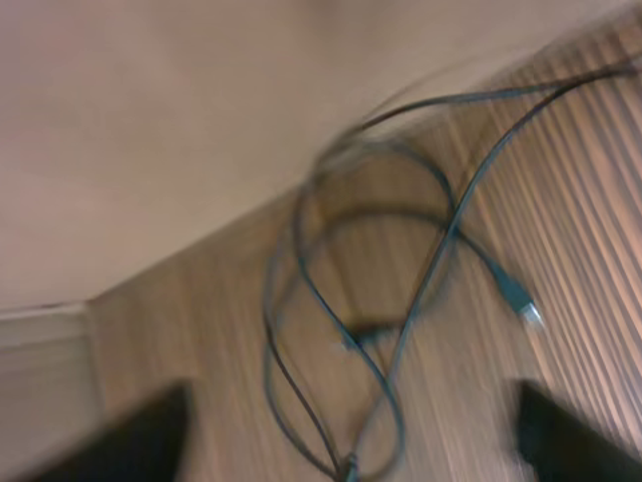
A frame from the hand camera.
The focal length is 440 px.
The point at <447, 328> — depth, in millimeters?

289 millimeters, roughly.

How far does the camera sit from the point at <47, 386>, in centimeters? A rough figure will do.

Maybe 53 centimeters.

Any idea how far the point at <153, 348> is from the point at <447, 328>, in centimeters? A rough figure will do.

It comes to 34 centimeters.

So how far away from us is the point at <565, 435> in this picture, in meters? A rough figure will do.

I'd say 0.06 meters.

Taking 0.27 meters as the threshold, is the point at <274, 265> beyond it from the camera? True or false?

True.

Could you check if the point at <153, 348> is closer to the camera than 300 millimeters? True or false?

False.

